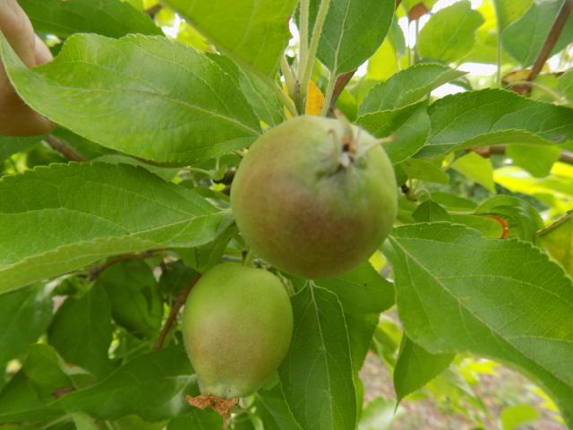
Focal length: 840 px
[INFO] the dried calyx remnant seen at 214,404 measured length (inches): 0.5
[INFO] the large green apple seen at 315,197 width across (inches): 1.4
